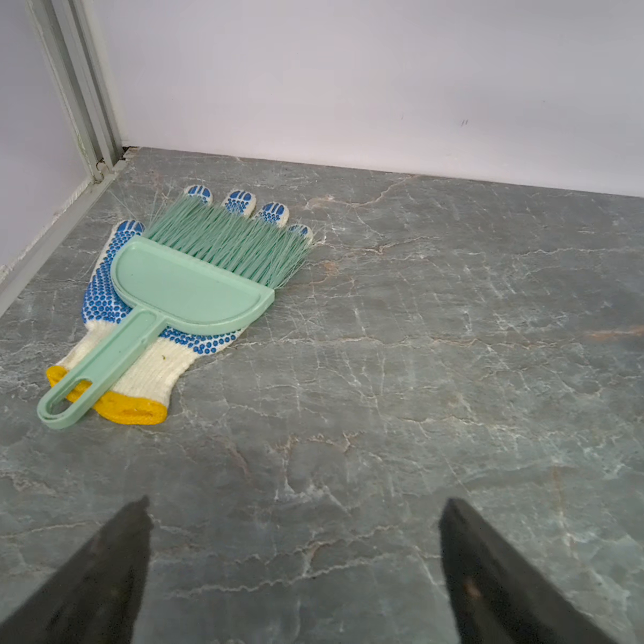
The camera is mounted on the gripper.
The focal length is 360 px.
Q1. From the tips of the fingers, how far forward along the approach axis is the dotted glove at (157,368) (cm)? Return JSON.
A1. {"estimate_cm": 11.6}

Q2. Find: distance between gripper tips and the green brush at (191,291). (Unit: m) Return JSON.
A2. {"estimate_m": 0.177}

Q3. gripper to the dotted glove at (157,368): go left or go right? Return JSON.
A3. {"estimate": "left"}

